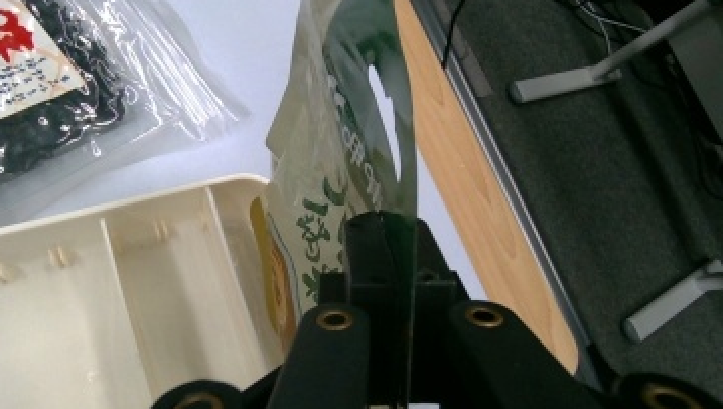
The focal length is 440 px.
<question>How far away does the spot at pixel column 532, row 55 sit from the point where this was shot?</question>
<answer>The depth is 1.49 meters.</answer>
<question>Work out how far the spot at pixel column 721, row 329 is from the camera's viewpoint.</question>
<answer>1.48 meters or so.</answer>
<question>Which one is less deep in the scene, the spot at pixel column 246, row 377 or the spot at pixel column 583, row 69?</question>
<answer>It looks like the spot at pixel column 246, row 377 is nearer.</answer>
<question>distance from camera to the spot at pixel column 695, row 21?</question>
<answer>I'd say 1.26 meters.</answer>
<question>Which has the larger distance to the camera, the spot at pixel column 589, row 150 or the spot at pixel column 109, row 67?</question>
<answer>the spot at pixel column 589, row 150</answer>
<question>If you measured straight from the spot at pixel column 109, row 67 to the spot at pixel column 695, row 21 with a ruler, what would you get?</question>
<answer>Straight line: 1.53 meters.</answer>
